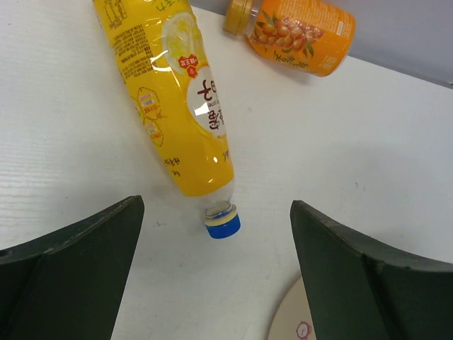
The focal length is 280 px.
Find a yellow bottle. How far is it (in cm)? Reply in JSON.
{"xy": [153, 35], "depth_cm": 17.8}
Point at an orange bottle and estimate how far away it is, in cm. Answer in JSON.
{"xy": [302, 35], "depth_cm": 24.6}
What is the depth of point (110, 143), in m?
0.227
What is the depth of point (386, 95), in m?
0.392
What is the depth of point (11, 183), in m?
0.197
